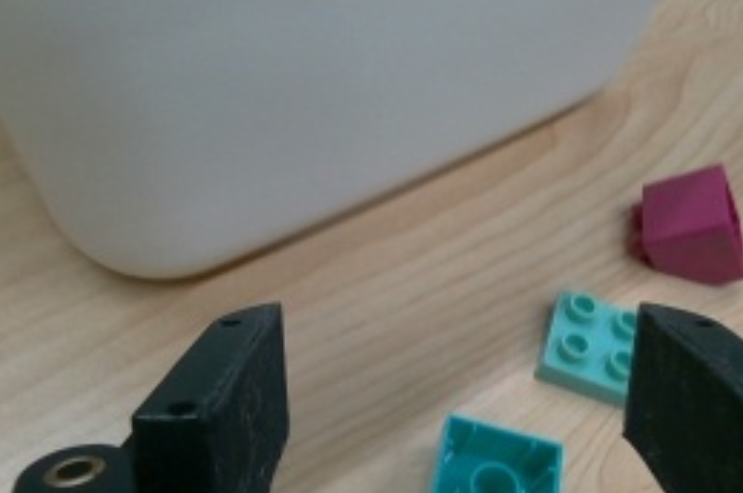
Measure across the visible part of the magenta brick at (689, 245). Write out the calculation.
Real size ≈ 3.9 cm
Endpoints: (674, 180), (699, 283)
Size in the image = √((699 − 674)² + (283 − 180)²) = 106 px
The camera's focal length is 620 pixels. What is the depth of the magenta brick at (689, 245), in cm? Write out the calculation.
Depth = focal length × real size ÷ size in the image = 620 × 3.9 ÷ 106 = 22.8 cm
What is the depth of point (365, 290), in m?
0.210
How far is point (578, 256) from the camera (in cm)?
23.3
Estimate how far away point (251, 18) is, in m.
0.133
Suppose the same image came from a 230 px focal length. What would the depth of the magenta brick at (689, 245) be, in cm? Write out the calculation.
Depth = focal length × real size ÷ size in the image = 230 × 3.9 ÷ 106 = 8.5 cm
